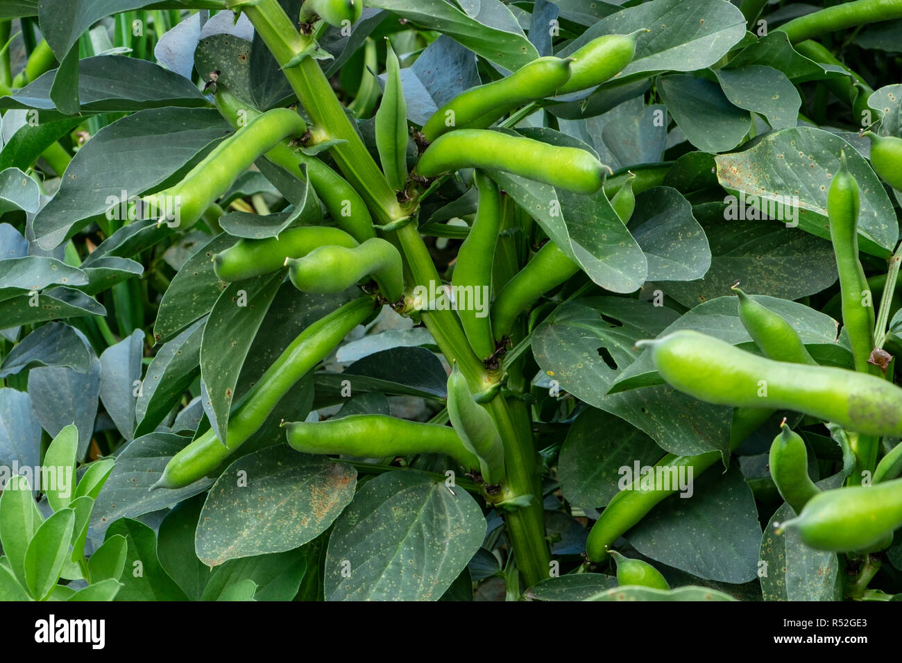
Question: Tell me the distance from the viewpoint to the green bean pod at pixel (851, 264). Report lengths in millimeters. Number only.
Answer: 466

